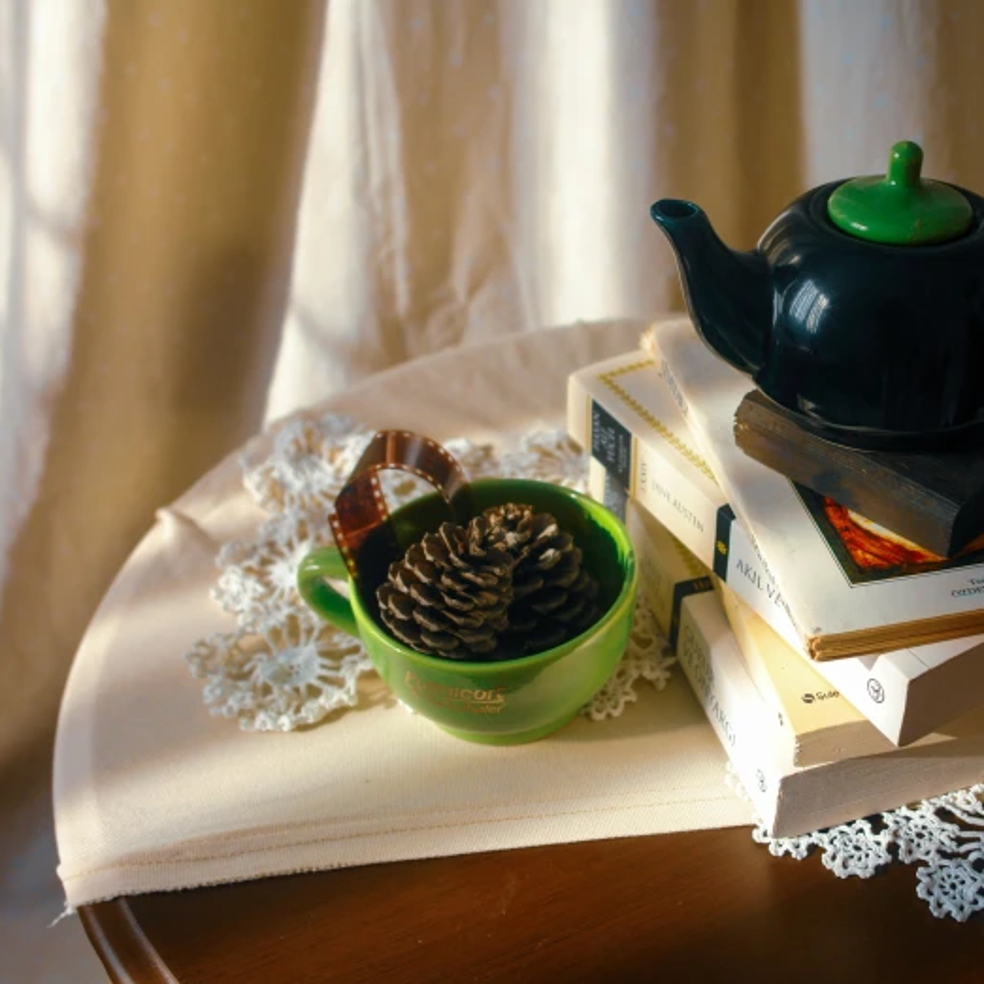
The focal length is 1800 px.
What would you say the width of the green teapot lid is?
Probably around 5.9 cm.
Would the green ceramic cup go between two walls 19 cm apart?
Yep
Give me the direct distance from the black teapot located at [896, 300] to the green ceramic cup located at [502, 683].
Straight line: 23.2 cm.
